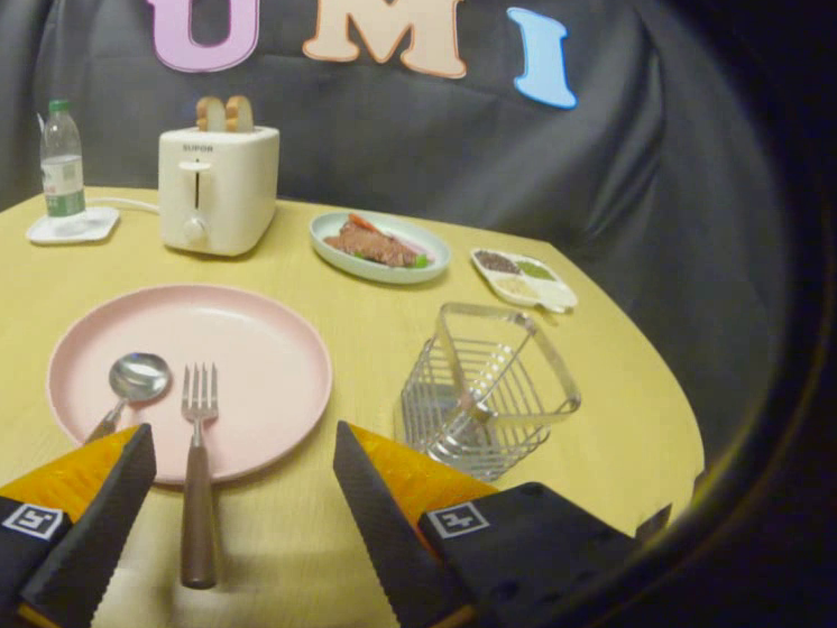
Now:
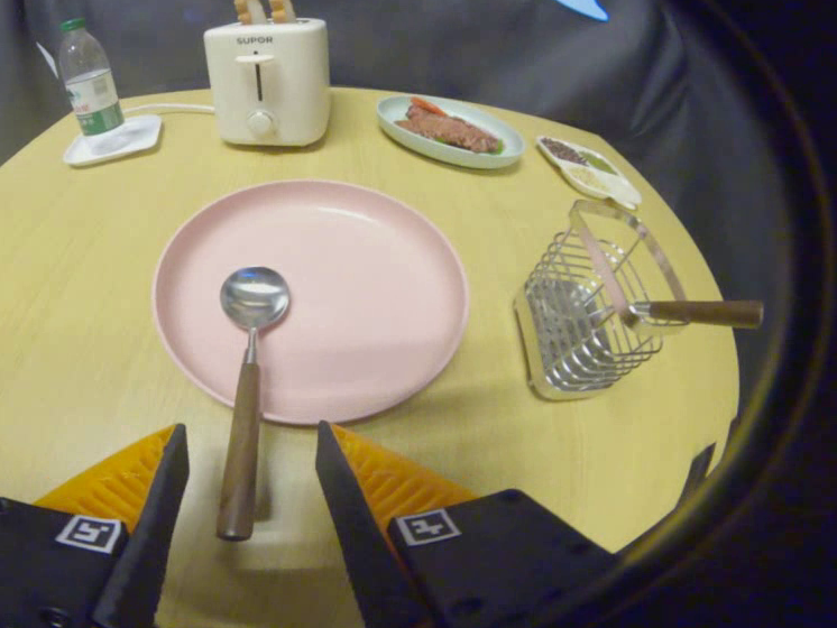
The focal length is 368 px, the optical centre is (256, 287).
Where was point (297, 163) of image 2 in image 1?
[220, 271]
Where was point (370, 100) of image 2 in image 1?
[308, 215]
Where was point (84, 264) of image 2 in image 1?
[14, 328]
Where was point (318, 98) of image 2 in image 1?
[254, 210]
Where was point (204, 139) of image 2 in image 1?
[150, 238]
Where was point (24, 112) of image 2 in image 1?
[8, 179]
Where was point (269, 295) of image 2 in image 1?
[151, 377]
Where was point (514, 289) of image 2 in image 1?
[398, 392]
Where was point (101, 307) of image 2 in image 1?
[16, 366]
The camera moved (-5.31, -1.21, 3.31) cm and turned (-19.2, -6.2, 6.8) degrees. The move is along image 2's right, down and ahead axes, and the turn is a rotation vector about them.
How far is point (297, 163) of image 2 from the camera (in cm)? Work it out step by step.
Same point in image 1: (220, 271)
Lens distortion: too large to triangulate
Depth: about 38.6 cm
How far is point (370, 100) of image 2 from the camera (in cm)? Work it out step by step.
Same point in image 1: (308, 215)
Lens distortion: too large to triangulate
Depth: about 52.6 cm
